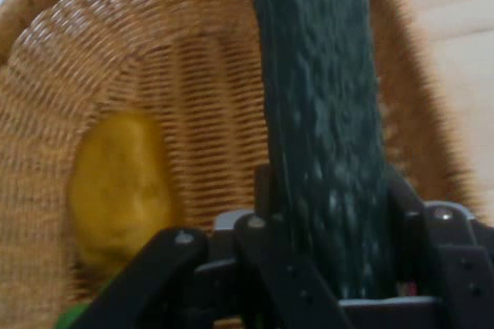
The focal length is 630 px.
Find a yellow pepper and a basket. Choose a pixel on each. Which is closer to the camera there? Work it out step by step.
Yellow pepper: at (120, 191), depth ≈ 33.0 cm
Basket: at (137, 20), depth ≈ 40.0 cm
Compare the depths: 33.0 < 40.0
Answer: yellow pepper
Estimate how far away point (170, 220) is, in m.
0.328
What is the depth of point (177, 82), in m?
0.392
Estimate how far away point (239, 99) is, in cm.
37.8
